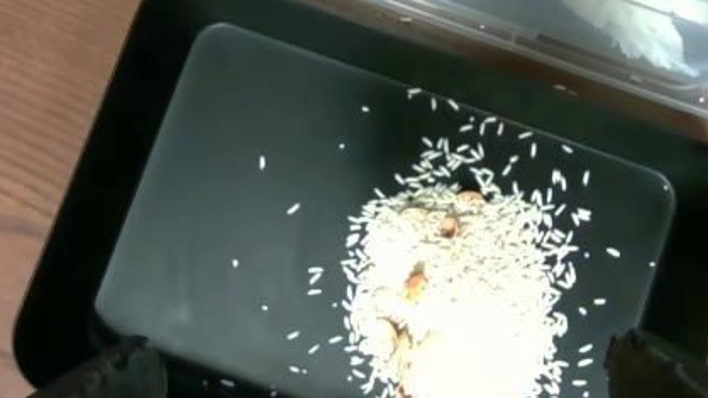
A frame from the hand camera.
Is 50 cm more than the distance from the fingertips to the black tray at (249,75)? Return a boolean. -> true
